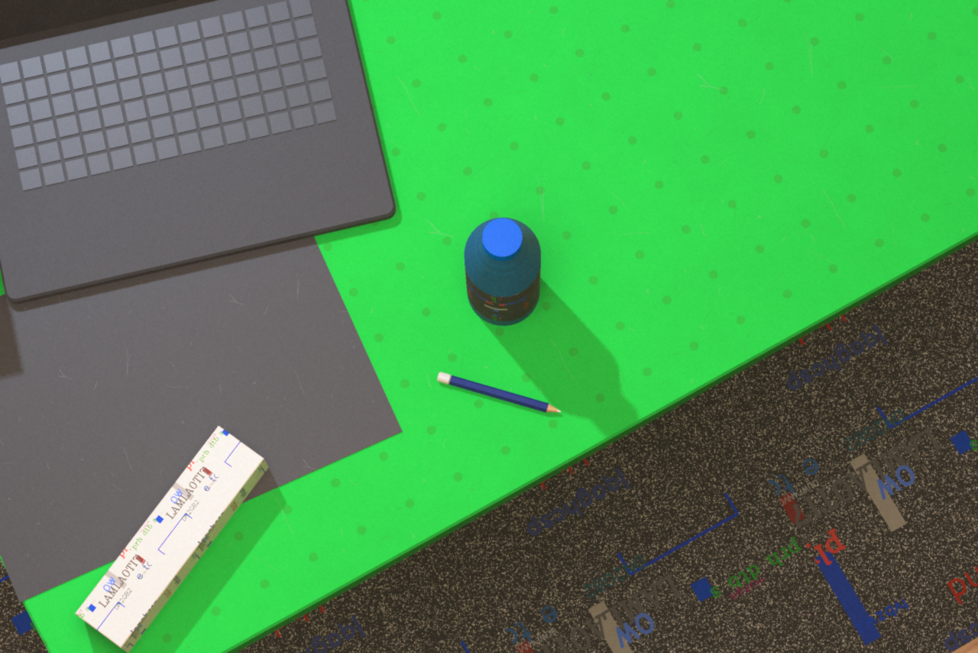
How far is the pencil near (496,393) away from the box near (173,539)? I need it in m. 0.28
Depth of the laptop near (176,135) from the viewer? I need it in m. 2.05
What's the distance to the box near (173,539) from the camera position? I need it in m. 1.95
What's the distance between the spot at (390,346) and the bottle near (503,271)? I need it in m. 0.16
What's the camera's distance to the spot at (973,565)? I need it in m. 2.79
